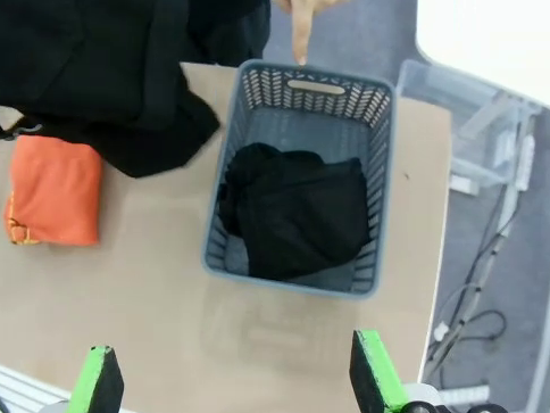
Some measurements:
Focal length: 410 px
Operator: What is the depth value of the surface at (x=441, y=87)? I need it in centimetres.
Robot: I'd estimate 155.6 cm.
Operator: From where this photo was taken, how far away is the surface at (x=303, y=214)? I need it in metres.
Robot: 0.520 m, roughly.
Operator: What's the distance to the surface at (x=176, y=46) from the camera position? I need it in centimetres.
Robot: That's 28.9 cm.
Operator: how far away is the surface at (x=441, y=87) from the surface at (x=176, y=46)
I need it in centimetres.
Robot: Roughly 152.0 cm in a straight line.
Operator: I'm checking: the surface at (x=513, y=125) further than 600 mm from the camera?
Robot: yes
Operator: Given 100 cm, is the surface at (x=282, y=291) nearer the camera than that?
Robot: yes
